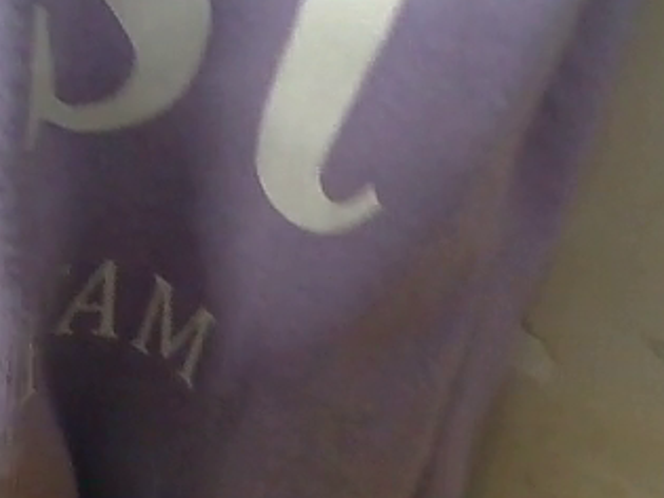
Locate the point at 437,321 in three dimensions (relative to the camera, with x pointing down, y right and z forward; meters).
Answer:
(0.007, 0.011, 0.084)

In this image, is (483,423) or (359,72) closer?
(359,72)

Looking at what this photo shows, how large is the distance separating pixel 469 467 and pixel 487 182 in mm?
39

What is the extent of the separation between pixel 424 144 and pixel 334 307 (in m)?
0.018

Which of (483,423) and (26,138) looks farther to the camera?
(483,423)

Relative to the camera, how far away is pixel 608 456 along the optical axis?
0.093m

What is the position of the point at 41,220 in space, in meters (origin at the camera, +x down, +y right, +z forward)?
(-0.003, -0.029, 0.082)

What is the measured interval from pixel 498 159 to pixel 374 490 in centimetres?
3.5

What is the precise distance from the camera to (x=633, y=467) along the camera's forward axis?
0.092 m

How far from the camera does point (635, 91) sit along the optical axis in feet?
0.286

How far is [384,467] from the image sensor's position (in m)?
0.084

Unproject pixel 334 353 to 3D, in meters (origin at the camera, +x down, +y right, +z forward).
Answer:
(0.010, 0.000, 0.083)

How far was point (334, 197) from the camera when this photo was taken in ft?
0.263

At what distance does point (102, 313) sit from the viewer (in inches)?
3.53

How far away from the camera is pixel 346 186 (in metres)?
0.080

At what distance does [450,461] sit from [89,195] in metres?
0.049

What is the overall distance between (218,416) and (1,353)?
2.3 cm

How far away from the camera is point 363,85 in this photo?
0.254 ft

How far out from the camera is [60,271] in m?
0.086
